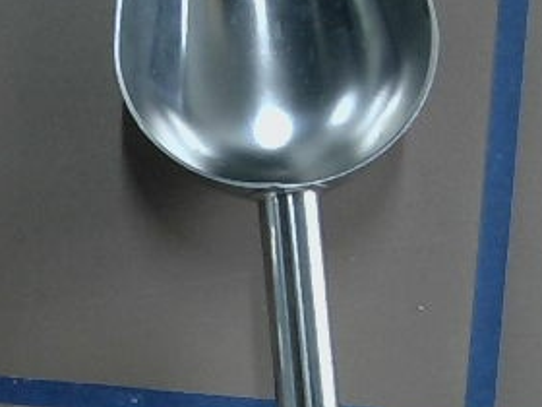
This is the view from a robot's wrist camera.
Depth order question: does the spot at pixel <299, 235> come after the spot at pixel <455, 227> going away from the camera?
no
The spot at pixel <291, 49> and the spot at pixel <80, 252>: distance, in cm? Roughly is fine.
Roughly 10cm.
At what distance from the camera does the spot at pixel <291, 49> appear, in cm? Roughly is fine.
It's 29cm away.
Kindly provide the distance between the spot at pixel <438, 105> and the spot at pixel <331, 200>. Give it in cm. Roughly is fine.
Just about 5cm.
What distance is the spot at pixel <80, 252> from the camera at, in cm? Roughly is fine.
The depth is 31cm.
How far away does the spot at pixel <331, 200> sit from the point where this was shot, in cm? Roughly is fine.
I'd say 31cm.
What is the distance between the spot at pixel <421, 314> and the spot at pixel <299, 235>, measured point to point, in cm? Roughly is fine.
The distance is about 7cm.
